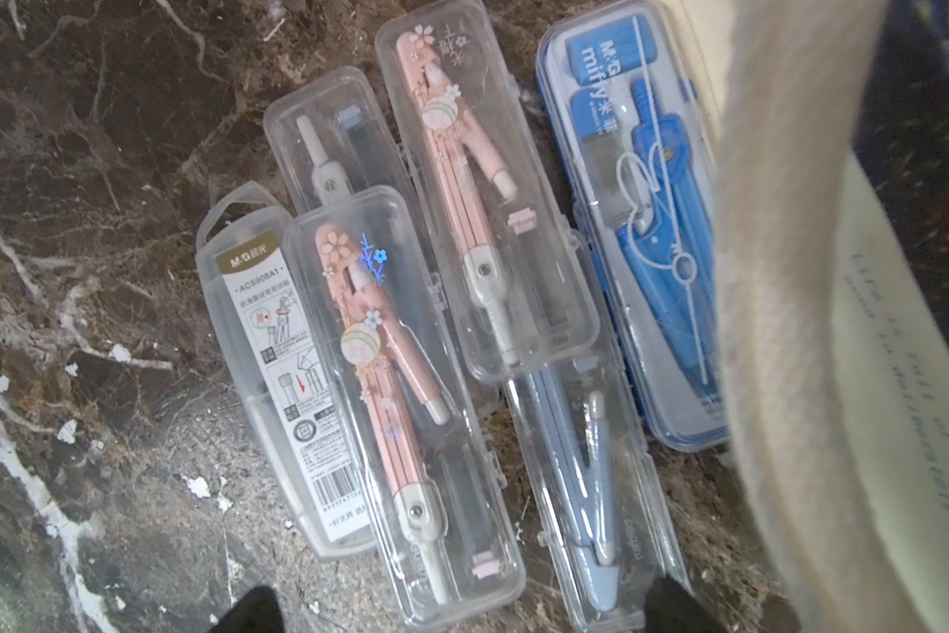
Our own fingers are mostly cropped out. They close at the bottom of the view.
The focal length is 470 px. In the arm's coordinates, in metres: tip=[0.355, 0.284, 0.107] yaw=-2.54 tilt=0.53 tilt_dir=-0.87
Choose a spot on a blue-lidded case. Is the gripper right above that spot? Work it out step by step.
Blue-lidded case: pixel (618, 94)
Spot straight below the gripper: (473, 514)
Offset right in the image ~ 0.053 m
Offset up in the image ~ 0.142 m
Image right, in the arm's axes = (cos(yaw), sin(yaw)) = (cos(-2.54), sin(-2.54)) = (-0.824, -0.566)
Image up, in the arm's axes = (-sin(yaw), cos(yaw)) = (0.566, -0.824)
Move = offset right * image right + offset up * image up = 0.053 * (-0.824, -0.566) + 0.142 * (0.566, -0.824) = (0.037, -0.147) m
New position = tip + move = (0.355, 0.284) + (0.037, -0.147) = (0.392, 0.137) m
Distance to move = sqrt(0.037**2 + (-0.147)**2) = 0.152 m
Lined up (within 0.02 m)? 0.152 >= 0.02, so no
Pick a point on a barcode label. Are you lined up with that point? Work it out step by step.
Barcode label: pixel (334, 486)
Spot straight below the gripper: (473, 514)
Offset right in the image ~ -0.052 m
Offset up in the image ~ 0.004 m
Image right, in the arm's axes = (cos(yaw), sin(yaw)) = (cos(-2.54), sin(-2.54)) = (-0.824, -0.566)
Image up, in the arm's axes = (-sin(yaw), cos(yaw)) = (0.566, -0.824)
Move = offset right * image right + offset up * image up = -0.052 * (-0.824, -0.566) + 0.004 * (0.566, -0.824) = (0.045, 0.026) m
New position = tip + move = (0.355, 0.284) + (0.045, 0.026) = (0.400, 0.310) m
Distance to move = sqrt(0.045**2 + 0.026**2) = 0.052 m
Lined up (within 0.02 m)? 0.052 >= 0.02, so no
